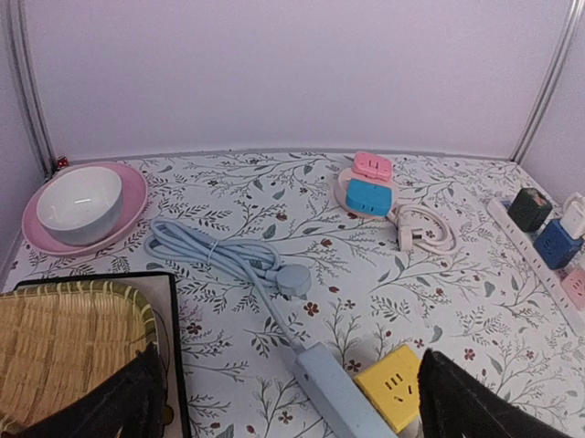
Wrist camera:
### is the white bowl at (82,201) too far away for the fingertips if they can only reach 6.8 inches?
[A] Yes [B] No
A

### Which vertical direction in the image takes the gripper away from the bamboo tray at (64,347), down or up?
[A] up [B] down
A

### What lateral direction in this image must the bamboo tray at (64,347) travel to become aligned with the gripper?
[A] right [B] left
A

